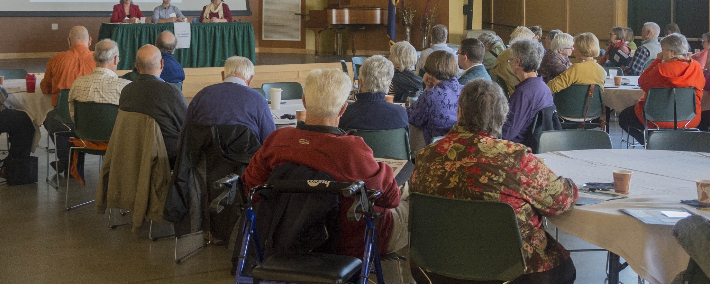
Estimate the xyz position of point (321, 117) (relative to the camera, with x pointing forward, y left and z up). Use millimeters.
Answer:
(2875, 131, 94)

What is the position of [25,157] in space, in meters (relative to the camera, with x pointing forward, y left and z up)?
(5.98, 2.67, -0.13)

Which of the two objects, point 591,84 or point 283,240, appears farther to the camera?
point 591,84

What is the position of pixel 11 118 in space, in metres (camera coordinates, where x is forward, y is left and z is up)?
(5.81, 2.71, 0.18)

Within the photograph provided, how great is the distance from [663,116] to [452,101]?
7.66 feet

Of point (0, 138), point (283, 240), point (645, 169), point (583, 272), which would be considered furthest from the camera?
point (0, 138)

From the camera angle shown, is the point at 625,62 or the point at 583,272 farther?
the point at 625,62

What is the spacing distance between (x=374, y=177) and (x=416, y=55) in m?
3.66

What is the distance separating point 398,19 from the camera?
579 inches

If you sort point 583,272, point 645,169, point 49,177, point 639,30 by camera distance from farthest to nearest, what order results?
1. point 639,30
2. point 49,177
3. point 583,272
4. point 645,169

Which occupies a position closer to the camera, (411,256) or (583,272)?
(411,256)

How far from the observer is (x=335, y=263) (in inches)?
99.0

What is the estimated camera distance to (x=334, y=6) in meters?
14.9

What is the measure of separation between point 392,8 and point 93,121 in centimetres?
858

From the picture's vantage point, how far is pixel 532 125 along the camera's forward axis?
459 centimetres

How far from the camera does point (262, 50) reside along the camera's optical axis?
636 inches

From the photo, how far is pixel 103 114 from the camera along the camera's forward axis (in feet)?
16.4

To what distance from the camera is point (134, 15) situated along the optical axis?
38.1ft

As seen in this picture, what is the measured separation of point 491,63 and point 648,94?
1.79 metres

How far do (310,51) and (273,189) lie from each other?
1332cm

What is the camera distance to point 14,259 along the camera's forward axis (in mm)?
4142

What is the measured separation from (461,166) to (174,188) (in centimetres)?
207

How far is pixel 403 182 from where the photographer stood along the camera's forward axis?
10.1 ft
